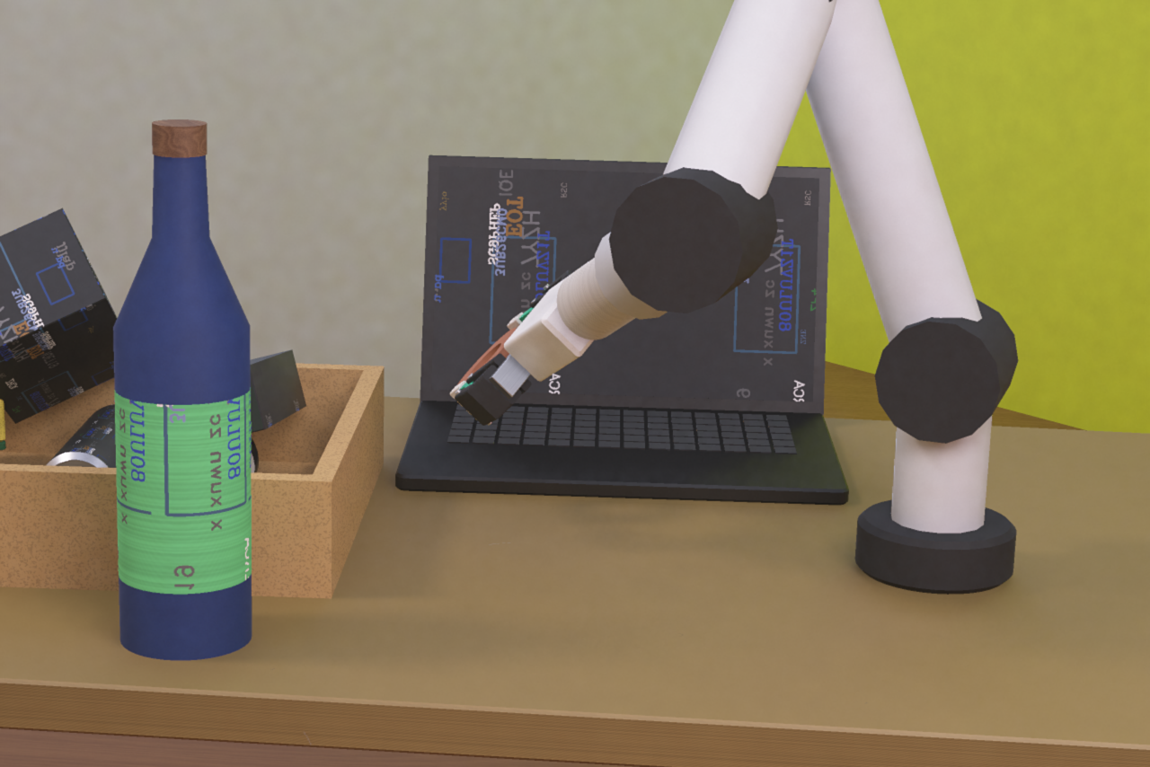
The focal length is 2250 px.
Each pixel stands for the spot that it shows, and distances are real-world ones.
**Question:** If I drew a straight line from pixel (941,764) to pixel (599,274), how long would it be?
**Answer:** 0.35 m

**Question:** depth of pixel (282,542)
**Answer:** 1.38 m

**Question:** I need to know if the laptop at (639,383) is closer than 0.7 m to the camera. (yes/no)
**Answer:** No

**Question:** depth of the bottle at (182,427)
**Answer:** 1.24 m

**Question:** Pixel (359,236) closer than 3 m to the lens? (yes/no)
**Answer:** No

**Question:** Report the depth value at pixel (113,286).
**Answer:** 4.27 m

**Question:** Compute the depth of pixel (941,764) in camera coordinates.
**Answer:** 1.21 m

